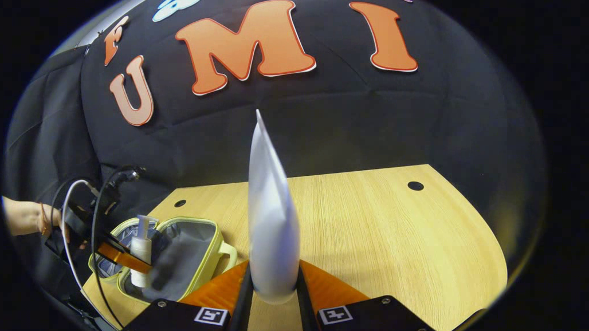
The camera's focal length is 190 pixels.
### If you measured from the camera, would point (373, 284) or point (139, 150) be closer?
point (373, 284)

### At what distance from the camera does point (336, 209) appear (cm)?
47.4

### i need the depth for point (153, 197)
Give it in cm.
72.5

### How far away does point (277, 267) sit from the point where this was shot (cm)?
9.2

